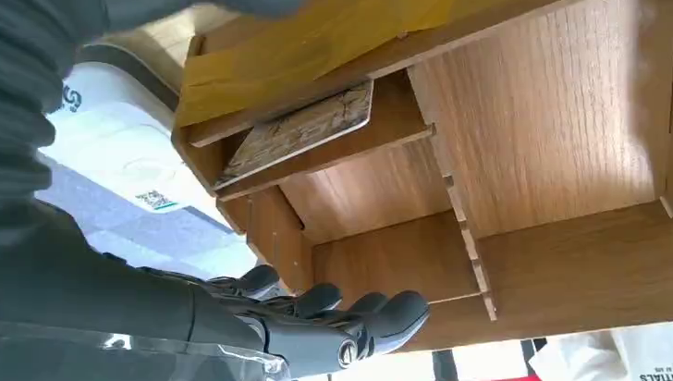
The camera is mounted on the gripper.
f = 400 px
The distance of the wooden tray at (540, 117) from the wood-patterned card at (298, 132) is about 128 millimetres.
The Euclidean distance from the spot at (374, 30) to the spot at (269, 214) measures 116 millimetres.
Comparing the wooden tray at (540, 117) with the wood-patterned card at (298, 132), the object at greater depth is the wooden tray.
